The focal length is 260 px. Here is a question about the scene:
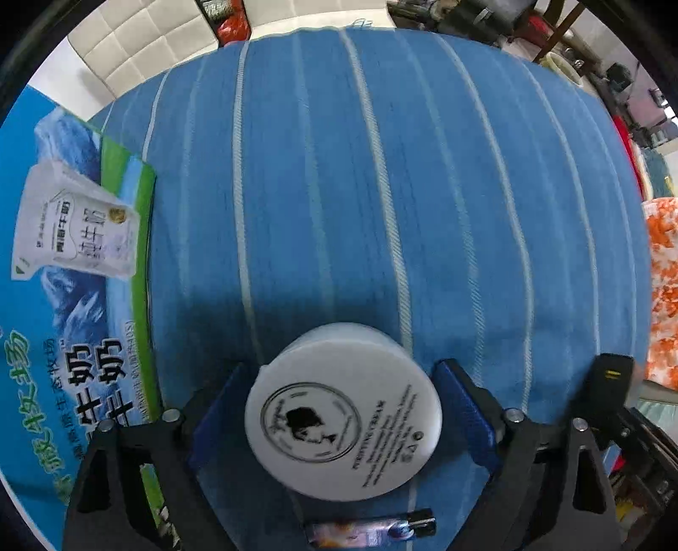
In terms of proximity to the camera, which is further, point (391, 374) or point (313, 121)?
point (313, 121)

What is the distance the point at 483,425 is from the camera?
6.6 centimetres

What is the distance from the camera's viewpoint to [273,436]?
0.247 ft

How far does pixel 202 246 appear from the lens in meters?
0.113

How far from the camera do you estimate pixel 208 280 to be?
11.2cm

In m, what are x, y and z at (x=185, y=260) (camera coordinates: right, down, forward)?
(-0.077, -0.013, 0.113)

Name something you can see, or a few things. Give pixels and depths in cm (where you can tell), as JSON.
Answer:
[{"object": "blue milk carton box", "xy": [64, 297]}, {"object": "lighter", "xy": [369, 530]}, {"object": "blue striped tablecloth", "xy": [382, 170], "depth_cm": 11.0}, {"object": "white round cream jar", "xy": [343, 418], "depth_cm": 7.5}]

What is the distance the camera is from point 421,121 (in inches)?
4.30

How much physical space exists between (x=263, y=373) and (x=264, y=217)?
70mm

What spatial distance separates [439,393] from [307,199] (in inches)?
4.16

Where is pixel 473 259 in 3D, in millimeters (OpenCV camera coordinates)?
(62, -13, 109)

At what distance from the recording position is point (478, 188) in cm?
10.8

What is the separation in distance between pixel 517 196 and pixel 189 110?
19.7 centimetres

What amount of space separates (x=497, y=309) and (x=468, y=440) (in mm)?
64

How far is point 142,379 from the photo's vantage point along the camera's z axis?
97 millimetres

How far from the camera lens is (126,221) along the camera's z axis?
0.092 metres

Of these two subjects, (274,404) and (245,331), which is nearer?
(274,404)
